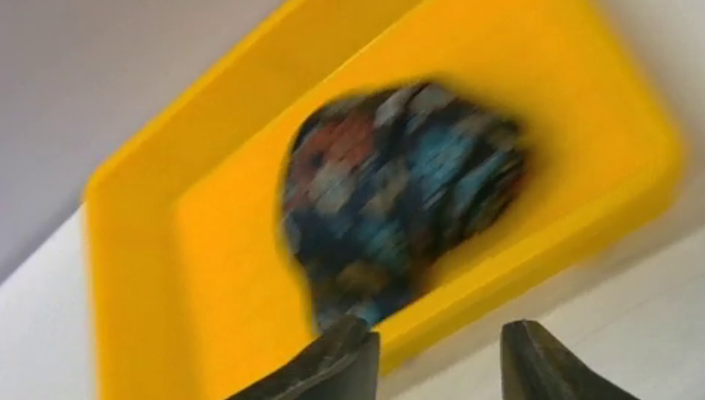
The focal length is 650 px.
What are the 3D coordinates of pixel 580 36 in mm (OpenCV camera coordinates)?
(127, -91, 355)

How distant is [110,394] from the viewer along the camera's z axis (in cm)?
42.4

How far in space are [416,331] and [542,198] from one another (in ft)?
0.335

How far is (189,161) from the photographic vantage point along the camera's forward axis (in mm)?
525

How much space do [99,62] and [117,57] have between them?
0.045ft

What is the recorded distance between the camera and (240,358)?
44.9 cm

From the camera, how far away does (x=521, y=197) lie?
0.343m

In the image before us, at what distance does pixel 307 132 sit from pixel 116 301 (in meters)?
0.202

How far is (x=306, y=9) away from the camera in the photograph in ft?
1.439

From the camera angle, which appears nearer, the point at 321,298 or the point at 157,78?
the point at 321,298

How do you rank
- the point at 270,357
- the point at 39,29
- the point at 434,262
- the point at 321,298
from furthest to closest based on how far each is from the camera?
the point at 39,29 > the point at 270,357 > the point at 321,298 > the point at 434,262

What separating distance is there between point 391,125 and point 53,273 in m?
0.446

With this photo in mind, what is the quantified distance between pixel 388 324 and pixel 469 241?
7.2 centimetres

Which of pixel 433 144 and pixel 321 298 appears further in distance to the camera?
pixel 321 298

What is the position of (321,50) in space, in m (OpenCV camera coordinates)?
(-0.020, -0.102, 0.463)

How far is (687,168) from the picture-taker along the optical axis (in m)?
0.297

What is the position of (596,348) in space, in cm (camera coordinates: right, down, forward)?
(11.8, 7.1, 29.7)

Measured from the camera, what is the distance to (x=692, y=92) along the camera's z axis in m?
0.308

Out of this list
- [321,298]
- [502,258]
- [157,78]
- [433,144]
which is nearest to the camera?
[502,258]

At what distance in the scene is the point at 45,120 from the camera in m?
0.576

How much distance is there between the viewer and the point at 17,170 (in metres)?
0.609

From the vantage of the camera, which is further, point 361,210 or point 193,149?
point 193,149

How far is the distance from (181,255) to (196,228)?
0.024 m
